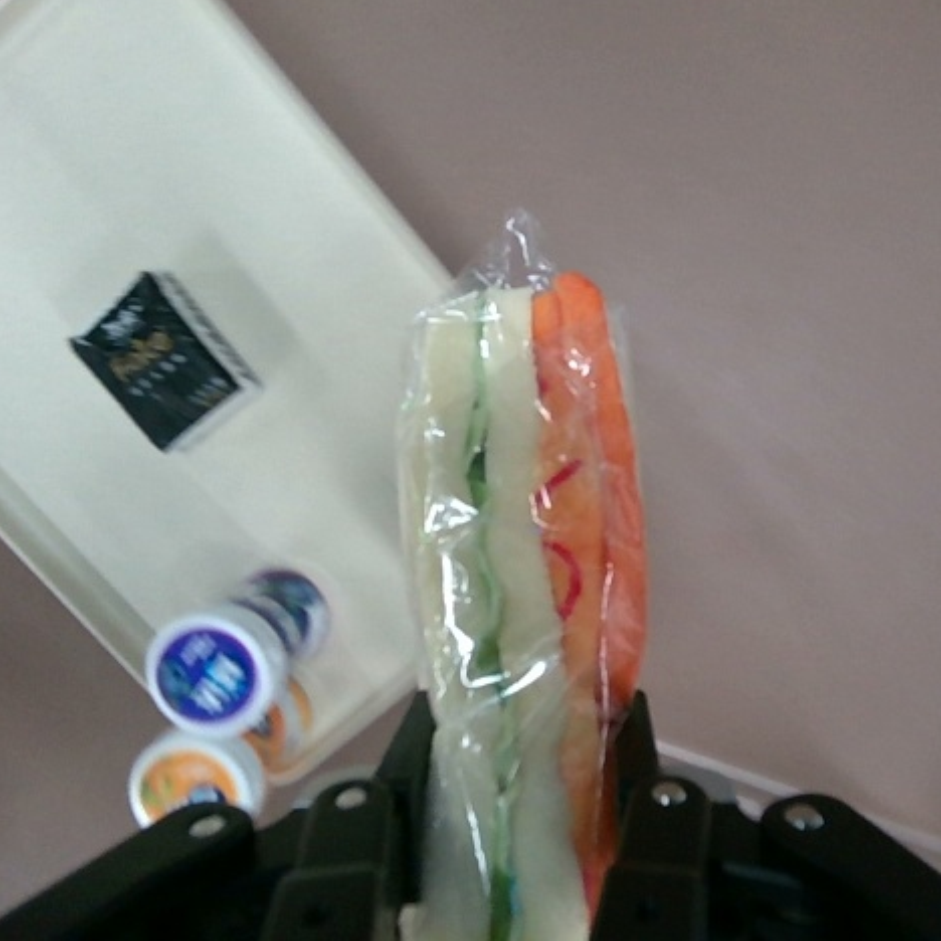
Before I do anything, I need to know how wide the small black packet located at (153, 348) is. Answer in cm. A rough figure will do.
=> 7 centimetres or so.
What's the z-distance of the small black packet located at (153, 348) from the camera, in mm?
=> Approximately 369 millimetres.
